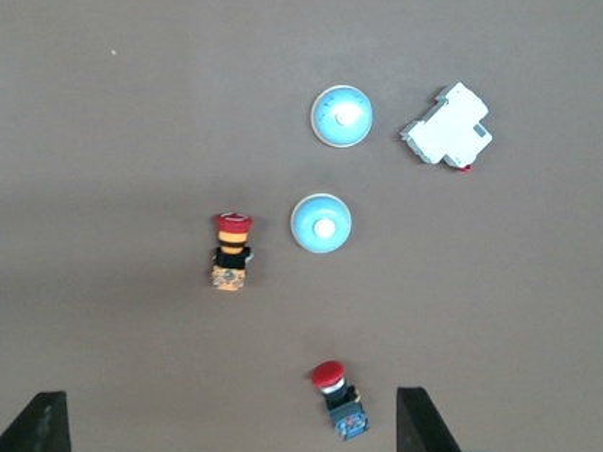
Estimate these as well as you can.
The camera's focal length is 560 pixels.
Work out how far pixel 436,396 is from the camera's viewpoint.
650 millimetres
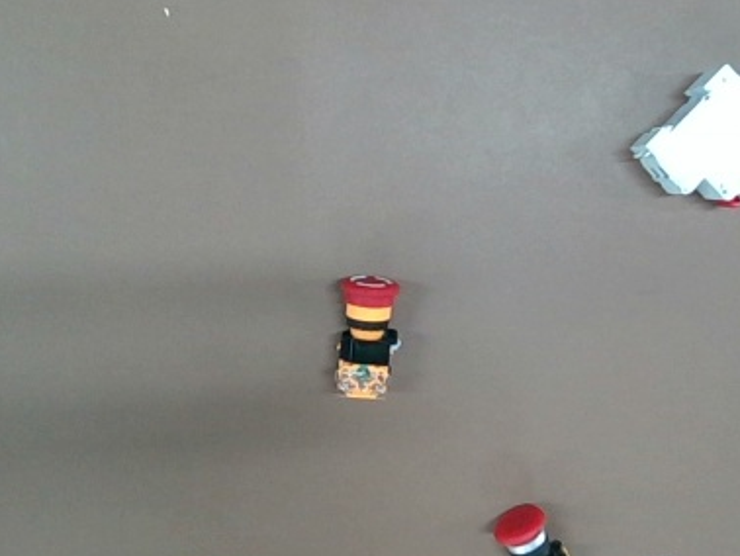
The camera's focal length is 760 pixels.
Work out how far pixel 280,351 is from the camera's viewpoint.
522 millimetres
